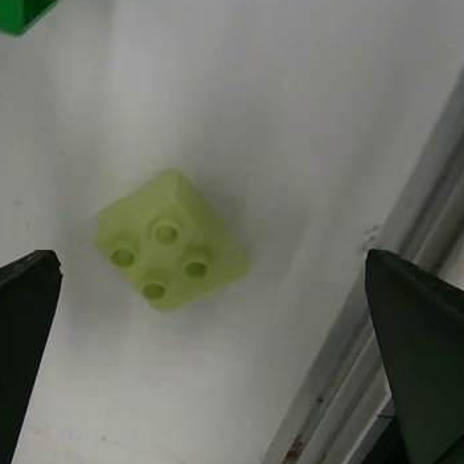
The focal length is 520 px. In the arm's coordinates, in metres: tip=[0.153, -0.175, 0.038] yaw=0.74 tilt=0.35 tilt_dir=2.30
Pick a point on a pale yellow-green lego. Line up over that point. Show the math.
Pale yellow-green lego: pixel (161, 235)
Where the gripper would land: (209, 240)
Error right in the picture ≈ -0.015 m
Error up in the picture ≈ 0.001 m
Picture right, in the arm's axes = (cos(yaw), sin(yaw)) = (cos(0.74), sin(0.74)) = (0.738, 0.674)
Picture up, in the arm's axes = (-sin(yaw), cos(yaw)) = (-0.674, 0.738)
Move = error right × picture right + error up × picture up = -0.015 × (0.738, 0.674) + 0.001 × (-0.674, 0.738) = (-0.012, -0.009) m
Target = tip + move = (0.153, -0.175) + (-0.012, -0.009) = (0.141, -0.184) m
Distance to move = √((-0.012)² + (-0.009)²) = 0.015 m
Already lined up (within 0.02 m)? 0.015 < 0.02, so yes
